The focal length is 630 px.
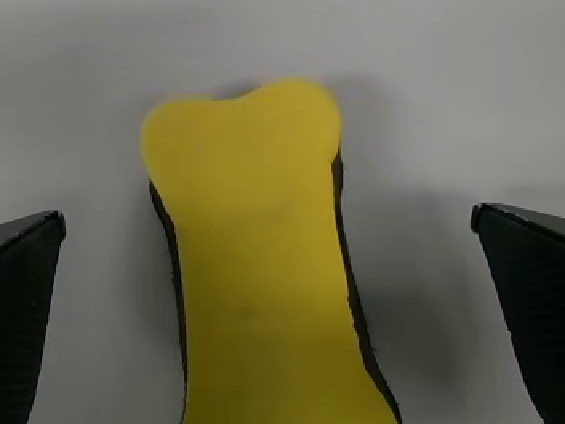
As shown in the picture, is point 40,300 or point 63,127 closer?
point 40,300

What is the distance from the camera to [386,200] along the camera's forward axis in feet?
0.398

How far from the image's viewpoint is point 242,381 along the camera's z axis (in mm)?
95

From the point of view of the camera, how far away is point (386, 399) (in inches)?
3.82

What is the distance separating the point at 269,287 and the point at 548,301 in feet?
0.125

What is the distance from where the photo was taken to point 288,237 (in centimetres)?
10.1

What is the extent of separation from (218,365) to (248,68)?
0.200ft

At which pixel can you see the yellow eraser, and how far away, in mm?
(271, 308), 98 mm

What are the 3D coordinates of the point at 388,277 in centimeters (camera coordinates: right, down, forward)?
(1.9, 1.2, 11.8)

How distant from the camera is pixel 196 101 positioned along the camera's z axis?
0.107 metres

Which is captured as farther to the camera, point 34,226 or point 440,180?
point 440,180

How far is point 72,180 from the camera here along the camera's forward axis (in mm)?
120

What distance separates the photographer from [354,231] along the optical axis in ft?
0.394

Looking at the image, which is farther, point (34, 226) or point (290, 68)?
point (290, 68)

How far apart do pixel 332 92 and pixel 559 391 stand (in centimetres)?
6.6

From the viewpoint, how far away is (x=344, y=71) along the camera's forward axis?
126mm

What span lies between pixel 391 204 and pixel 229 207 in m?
0.034

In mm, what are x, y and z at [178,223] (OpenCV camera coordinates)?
(-17, 2, 101)
